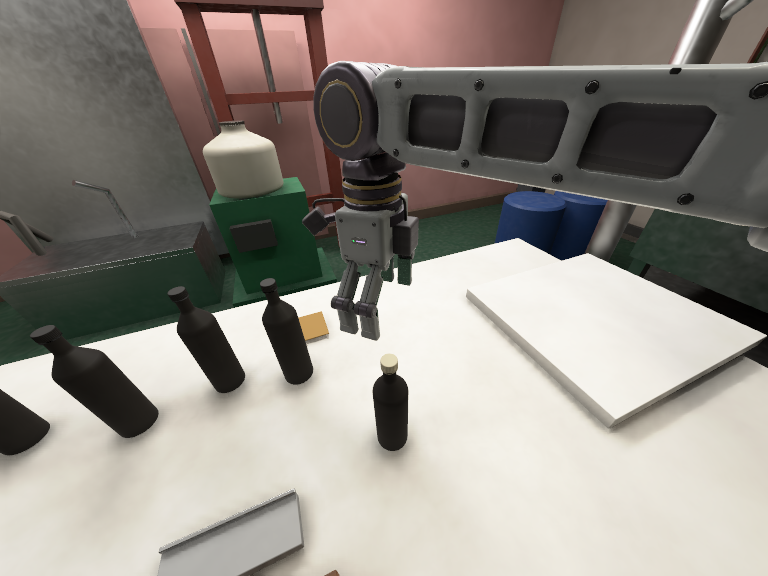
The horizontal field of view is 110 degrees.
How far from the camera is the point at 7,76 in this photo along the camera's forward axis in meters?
1.801

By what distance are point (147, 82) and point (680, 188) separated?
3101mm

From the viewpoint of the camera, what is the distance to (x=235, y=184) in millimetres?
1717

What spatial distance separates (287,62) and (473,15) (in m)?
2.027

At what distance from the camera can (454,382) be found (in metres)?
0.717

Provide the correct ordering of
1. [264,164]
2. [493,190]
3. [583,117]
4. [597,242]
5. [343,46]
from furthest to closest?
[493,190]
[343,46]
[264,164]
[597,242]
[583,117]

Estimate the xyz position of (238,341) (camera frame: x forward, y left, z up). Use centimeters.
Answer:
(87.0, 46.6, -17.1)

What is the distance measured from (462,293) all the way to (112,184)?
9.828 feet

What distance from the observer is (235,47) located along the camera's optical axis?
228.0cm

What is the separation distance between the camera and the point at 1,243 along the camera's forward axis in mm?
2437

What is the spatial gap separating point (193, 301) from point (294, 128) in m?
1.916

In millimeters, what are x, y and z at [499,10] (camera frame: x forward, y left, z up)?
(2913, -1238, 2975)

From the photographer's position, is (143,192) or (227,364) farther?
(143,192)

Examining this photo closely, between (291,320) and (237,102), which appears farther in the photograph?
(237,102)

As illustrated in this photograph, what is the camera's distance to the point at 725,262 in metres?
1.487

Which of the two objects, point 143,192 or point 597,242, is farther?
point 143,192

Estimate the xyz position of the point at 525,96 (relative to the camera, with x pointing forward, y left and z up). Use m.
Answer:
(0.156, -0.081, 0.110)

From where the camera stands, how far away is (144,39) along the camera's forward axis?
1.962 metres

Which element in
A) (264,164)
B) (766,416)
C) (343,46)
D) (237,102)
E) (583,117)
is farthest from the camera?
(343,46)

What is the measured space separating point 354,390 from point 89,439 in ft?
2.032

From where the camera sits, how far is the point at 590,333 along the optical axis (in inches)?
30.88

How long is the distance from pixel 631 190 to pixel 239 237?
202.7 cm

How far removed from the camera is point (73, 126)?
6.646 feet
